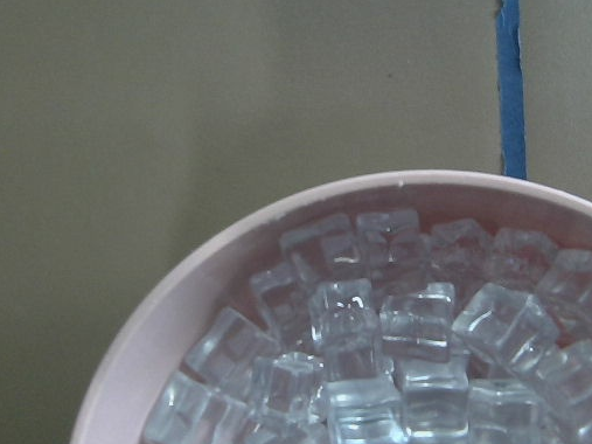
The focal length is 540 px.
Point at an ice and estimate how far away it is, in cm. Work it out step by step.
Location: (223, 356)
Endpoints: (210, 383), (253, 324)
Size in the image = √((253 - 210)² + (383 - 324)²) = 73 px
Real size ≈ 2.4 cm
Distance = focal length × real size / size in the image = 540 × 2.4 / 73 = 17.8 cm
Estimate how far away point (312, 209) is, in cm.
15.3
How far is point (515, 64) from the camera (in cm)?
23.1
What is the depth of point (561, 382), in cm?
16.7
